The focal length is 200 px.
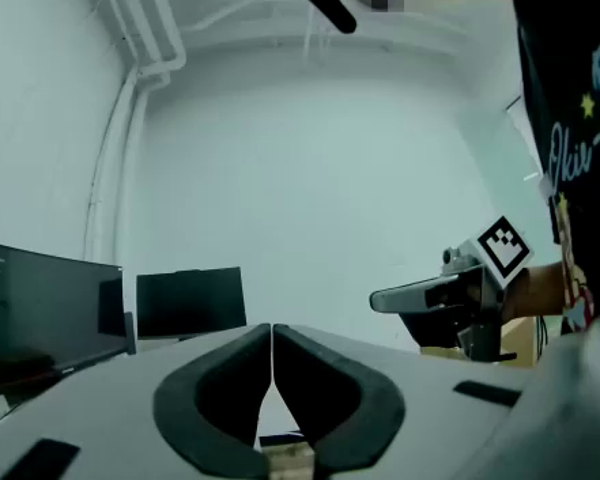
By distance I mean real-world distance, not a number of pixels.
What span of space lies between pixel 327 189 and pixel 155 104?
1789 millimetres

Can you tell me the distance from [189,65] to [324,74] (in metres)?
1.46

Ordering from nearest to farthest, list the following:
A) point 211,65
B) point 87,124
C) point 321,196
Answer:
point 87,124 → point 321,196 → point 211,65

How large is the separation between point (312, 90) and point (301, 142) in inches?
26.25

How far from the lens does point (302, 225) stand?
4.432 ft

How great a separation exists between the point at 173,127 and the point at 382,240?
1.88 metres

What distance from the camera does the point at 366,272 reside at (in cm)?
135.2

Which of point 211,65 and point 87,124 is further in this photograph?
point 211,65

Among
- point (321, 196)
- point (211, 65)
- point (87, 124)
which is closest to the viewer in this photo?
point (87, 124)

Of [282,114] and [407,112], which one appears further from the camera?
[407,112]

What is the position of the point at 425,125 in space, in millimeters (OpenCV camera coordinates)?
(1261, -1087, 1736)

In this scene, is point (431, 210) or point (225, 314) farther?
point (431, 210)

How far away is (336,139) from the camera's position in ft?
5.10

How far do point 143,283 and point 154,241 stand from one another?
41.9 centimetres

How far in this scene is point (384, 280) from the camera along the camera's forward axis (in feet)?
4.46

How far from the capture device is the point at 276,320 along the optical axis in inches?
46.78

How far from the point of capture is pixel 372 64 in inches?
74.25

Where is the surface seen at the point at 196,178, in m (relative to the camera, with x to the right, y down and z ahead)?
(-0.728, -0.437, 1.301)

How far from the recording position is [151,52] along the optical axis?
912 millimetres

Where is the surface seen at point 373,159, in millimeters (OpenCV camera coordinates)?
(598, -630, 1557)

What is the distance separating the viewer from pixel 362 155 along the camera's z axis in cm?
155.1

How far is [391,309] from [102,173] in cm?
132.9

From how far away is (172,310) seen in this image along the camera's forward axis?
0.85m
